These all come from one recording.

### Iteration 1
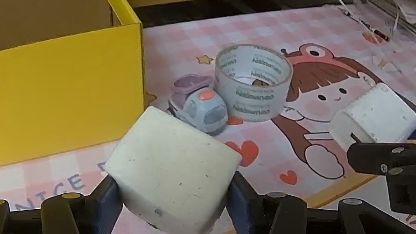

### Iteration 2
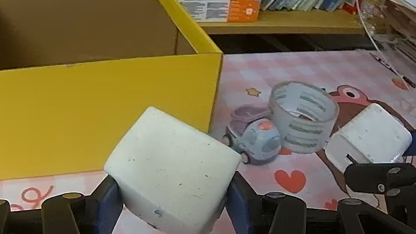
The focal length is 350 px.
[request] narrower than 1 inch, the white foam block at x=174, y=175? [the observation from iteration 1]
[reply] nope
